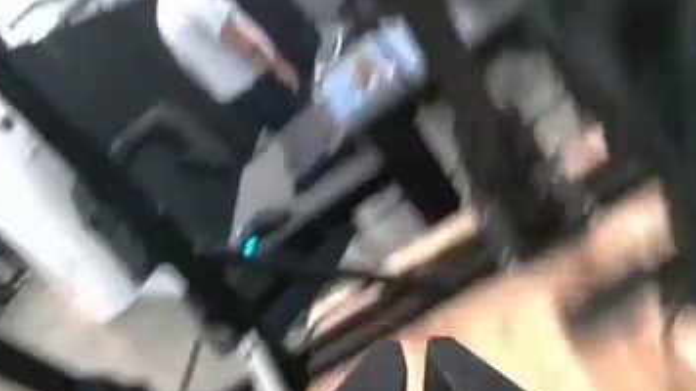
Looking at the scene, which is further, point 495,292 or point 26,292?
point 26,292

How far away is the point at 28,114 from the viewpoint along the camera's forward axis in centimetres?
66.1

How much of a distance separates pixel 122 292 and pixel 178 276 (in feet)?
14.522

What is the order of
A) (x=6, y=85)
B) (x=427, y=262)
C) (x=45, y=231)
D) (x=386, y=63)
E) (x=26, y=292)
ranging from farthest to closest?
(x=26, y=292), (x=45, y=231), (x=386, y=63), (x=427, y=262), (x=6, y=85)

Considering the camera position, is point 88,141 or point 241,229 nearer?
point 88,141

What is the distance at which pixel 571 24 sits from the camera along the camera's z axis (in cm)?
25.1

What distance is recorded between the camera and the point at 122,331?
4.798 meters

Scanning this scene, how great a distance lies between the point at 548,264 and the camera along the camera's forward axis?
2.335ft

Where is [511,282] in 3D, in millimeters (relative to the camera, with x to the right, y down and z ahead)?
(192, 103, 732)

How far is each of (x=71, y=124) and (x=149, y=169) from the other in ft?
5.371

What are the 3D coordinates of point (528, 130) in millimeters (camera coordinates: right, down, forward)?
(199, -70, 700)

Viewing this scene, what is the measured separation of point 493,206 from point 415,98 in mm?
393

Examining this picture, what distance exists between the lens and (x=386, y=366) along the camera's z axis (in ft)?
0.292

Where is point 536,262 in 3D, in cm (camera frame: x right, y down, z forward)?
(22.0, 8.0, 72.8)

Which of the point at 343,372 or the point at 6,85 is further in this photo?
the point at 343,372

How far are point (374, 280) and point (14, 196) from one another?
4.134 m

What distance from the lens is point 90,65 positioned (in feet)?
9.518

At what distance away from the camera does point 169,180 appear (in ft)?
7.401

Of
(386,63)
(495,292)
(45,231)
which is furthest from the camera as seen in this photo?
(45,231)

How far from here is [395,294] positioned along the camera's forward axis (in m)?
0.843

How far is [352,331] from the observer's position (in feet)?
2.753

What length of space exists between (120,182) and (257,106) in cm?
171.0

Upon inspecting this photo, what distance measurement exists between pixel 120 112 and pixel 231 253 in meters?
2.300
